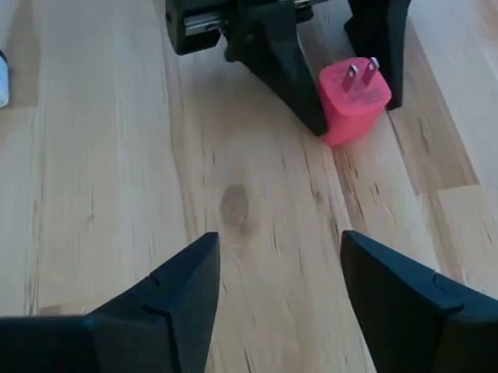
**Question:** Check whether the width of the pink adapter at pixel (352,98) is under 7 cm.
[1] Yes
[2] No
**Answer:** [1] Yes

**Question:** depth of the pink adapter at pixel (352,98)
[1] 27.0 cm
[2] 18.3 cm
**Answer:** [2] 18.3 cm

